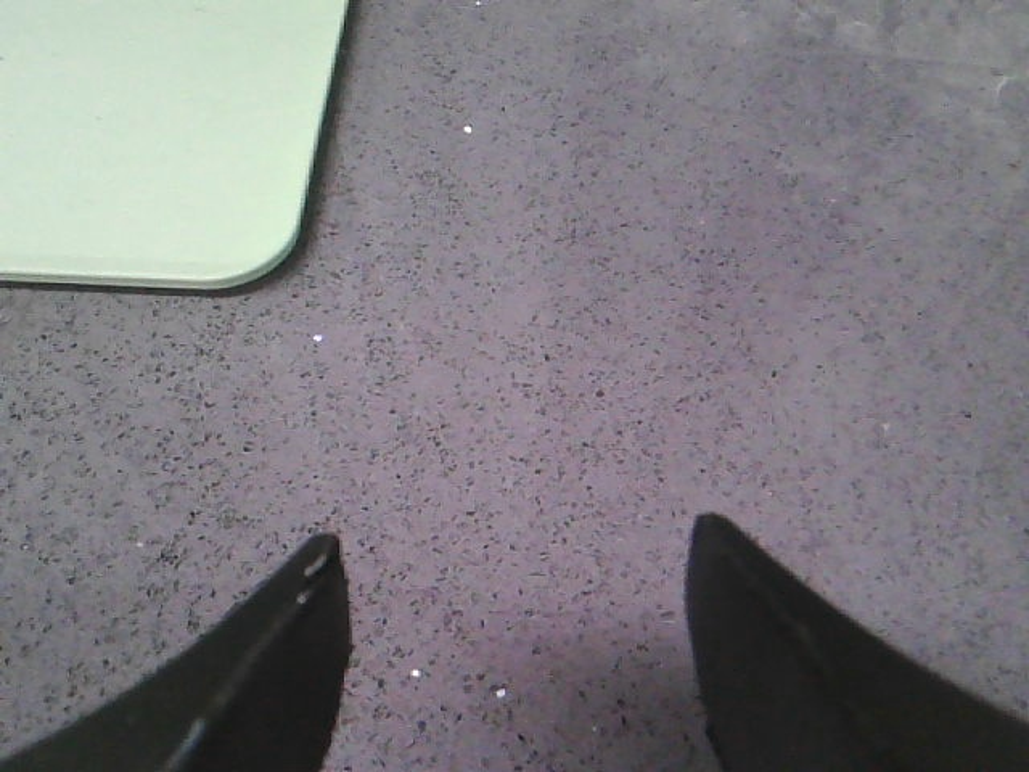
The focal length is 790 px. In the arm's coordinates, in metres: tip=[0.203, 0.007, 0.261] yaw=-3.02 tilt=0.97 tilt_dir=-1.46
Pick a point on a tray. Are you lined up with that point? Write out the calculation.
Tray: pixel (145, 129)
Where the gripper would land if lowered straight down: (525, 760)
Offset right in the picture ≈ -0.176 m
Offset up in the picture ≈ 0.275 m
Picture right, in the arm's axes = (cos(yaw), sin(yaw)) = (cos(-3.02), sin(-3.02)) = (-0.993, -0.121)
Picture up, in the arm's axes = (-sin(yaw), cos(yaw)) = (0.121, -0.993)
Move = offset right × picture right + offset up × picture up = -0.176 × (-0.993, -0.121) + 0.275 × (0.121, -0.993) = (0.208, -0.252) m
Target = tip + move = (0.203, 0.007) + (0.208, -0.252) = (0.411, -0.245) m
Length of the move = √(0.208² + (-0.252)²) = 0.327 m
Lined up (within 0.02 m)? 0.327 ≥ 0.02, so no
